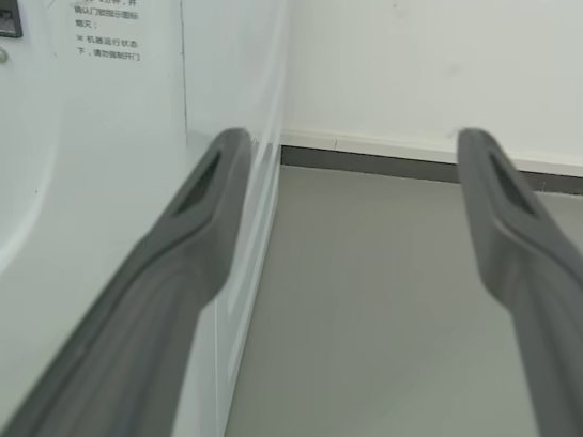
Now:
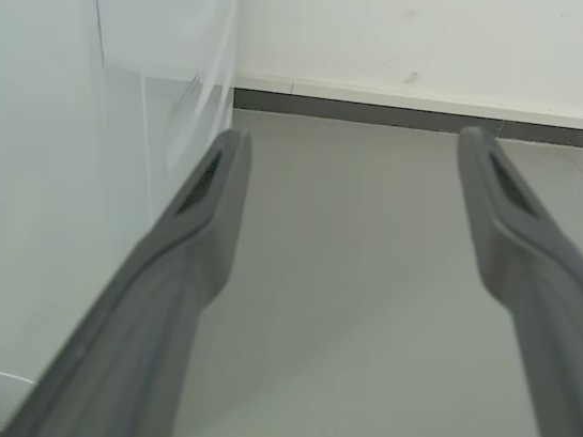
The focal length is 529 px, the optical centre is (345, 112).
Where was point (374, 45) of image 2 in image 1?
[417, 102]
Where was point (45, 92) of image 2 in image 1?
[134, 172]
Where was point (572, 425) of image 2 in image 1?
on the gripper
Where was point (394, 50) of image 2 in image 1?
[436, 107]
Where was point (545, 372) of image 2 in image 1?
on the gripper
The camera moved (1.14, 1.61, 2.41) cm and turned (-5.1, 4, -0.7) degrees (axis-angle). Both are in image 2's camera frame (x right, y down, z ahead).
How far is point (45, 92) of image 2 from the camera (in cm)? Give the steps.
Match in image 1: (134, 172)
Lens distortion: small
Without the rotation = (134, 172) rotated by (5.1, -4, 0.7) degrees = (91, 123)
Parallax in x = 91 - 45 = 46 px
Pixels from centre = 91 - 345 = -254 px
Depth = (focal length * move right - pixels from centre * move ahead) / parallax = (529 * 1.14 - (-254) * 2.41) / 46 = (603.06 - (-612.14)) / 46 = 1215.2 / 46 = 26.4 cm
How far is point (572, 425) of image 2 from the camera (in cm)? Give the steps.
Match in image 1: it moves with the camera, so can't triangulate
Depth ≈ 6.3 cm
